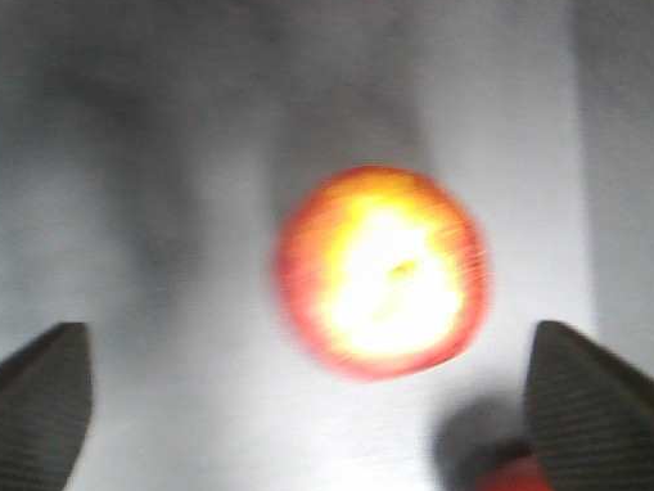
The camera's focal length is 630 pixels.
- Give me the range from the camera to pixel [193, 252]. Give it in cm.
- 25.1 cm
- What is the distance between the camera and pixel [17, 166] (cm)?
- 24.8 cm
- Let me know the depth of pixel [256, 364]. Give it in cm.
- 25.7 cm
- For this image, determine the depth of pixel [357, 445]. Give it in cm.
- 26.2 cm
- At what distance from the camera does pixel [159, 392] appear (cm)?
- 25.9 cm
